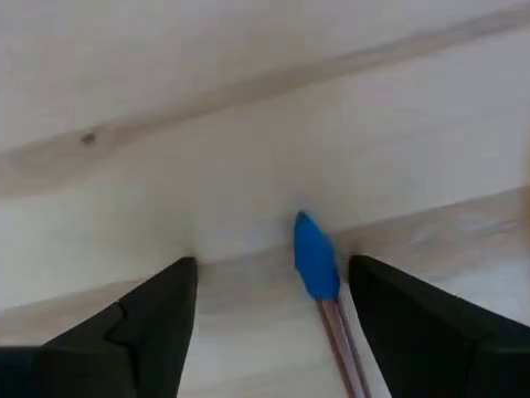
**Operator check: the thin brown stick at (x=318, y=265) left or right of TCP?**
Right

